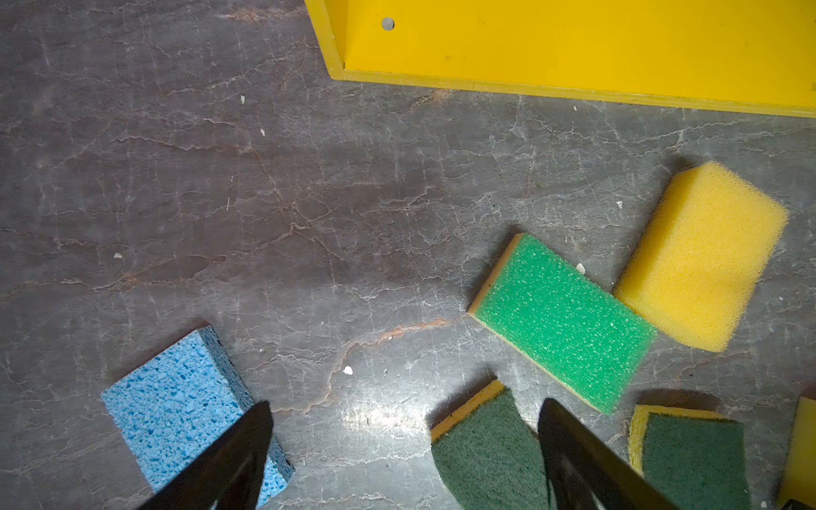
To bring the fingertips to the dark green sponge at pixel (x=692, y=449), the gripper must move 7.7 inches right, 4.4 inches down and 2.2 inches forward.
Measured at the fingertips, my distance to the blue sponge at pixel (x=174, y=404) is 7.5 inches.
In the gripper's forward direction, the gap from the tips to the yellow sponge at pixel (x=712, y=234) measures 4.8 inches.
The along-axis distance from the fingertips to the bright green sponge at pixel (x=539, y=303) works out to 4.0 inches.
To line up with the yellow sponge at pixel (x=712, y=234), the gripper must shift right.
The bright green sponge at pixel (x=539, y=303) is positioned to the gripper's right.
